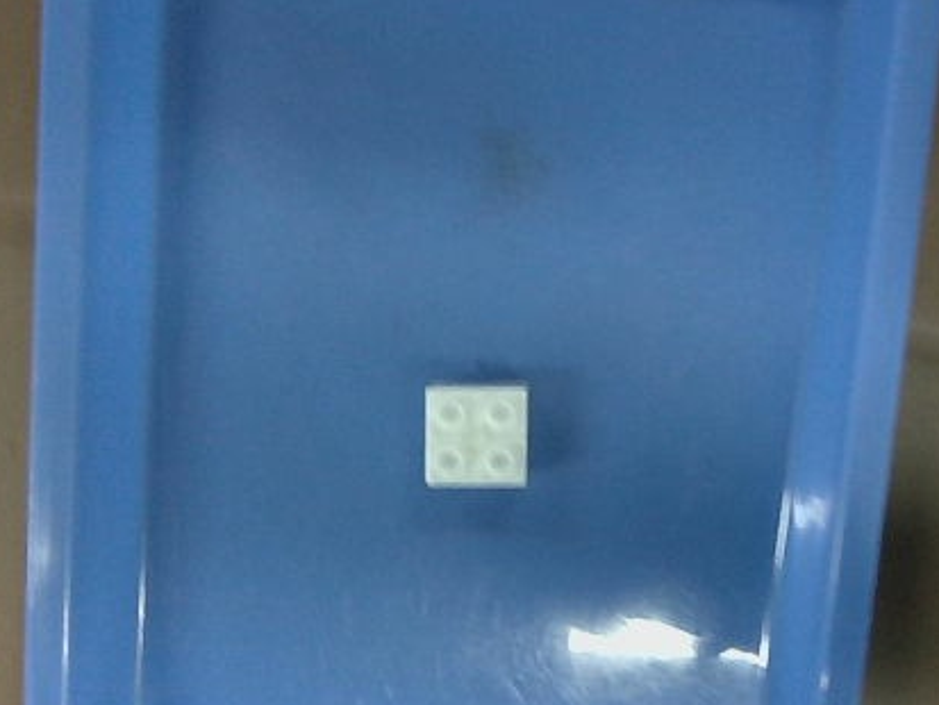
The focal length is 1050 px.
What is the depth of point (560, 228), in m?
0.357
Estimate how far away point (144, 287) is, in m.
0.348
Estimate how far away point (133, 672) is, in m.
0.367
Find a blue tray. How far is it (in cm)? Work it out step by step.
Location: (555, 117)
Edges: (36, 333), (899, 362)
Apparent size = √((899 - 36)² + (362 - 333)²) = 863 px
Real size ≈ 27.2 cm
Depth = focal length · real size / apparent size = 1050 · 27.2 / 863 = 33.1 cm
